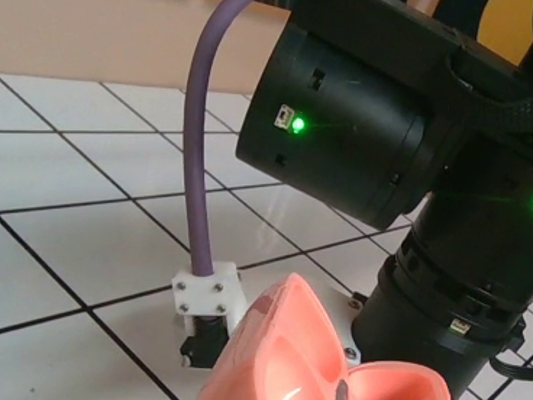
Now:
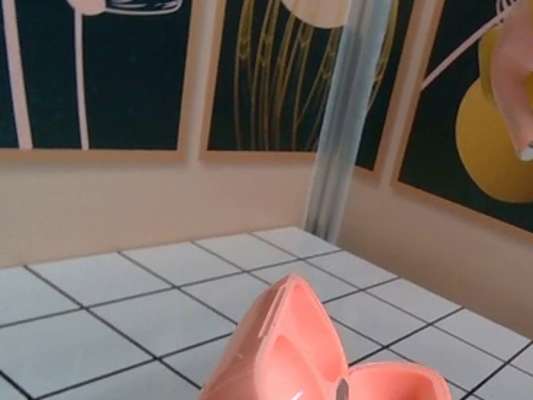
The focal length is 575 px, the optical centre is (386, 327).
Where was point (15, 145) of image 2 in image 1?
out of view
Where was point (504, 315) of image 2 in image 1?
hidden
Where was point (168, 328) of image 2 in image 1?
[146, 171]
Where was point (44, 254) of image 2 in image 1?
[18, 66]
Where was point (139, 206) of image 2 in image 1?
[129, 36]
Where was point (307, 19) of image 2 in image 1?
out of view
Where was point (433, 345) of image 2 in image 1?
hidden
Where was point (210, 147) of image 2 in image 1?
out of view
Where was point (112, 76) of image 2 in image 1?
out of view
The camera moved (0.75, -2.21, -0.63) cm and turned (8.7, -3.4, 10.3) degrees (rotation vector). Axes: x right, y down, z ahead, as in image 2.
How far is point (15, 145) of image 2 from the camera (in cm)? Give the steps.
In image 1: out of view, so can't triangulate
Depth by eye ≈ 49.5 cm
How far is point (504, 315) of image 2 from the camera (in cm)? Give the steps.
In image 1: hidden, so can't triangulate
Depth by eye ≈ 78.5 cm
